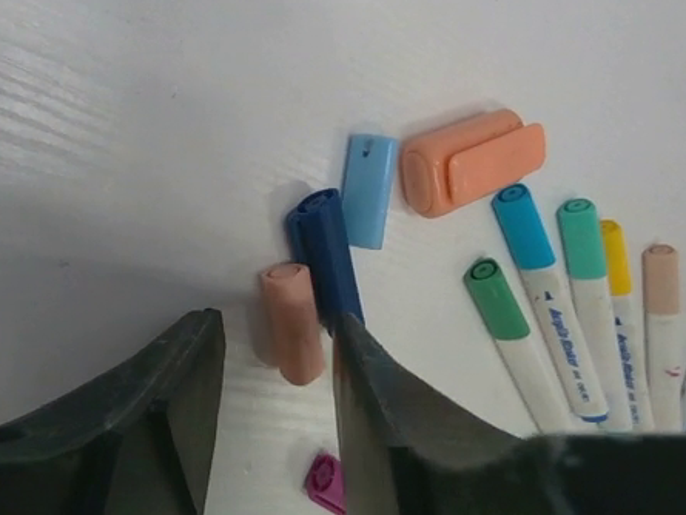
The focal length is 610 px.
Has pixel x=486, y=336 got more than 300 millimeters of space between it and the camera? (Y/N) N.
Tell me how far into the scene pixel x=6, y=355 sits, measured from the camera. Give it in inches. Approximately 4.8 inches.
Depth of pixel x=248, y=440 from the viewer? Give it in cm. Approximately 16.5 centimeters.
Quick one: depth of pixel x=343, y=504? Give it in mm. Approximately 184 millimeters.
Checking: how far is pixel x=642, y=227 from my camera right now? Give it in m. Approximately 0.267 meters.
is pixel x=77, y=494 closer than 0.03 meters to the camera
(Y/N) N.
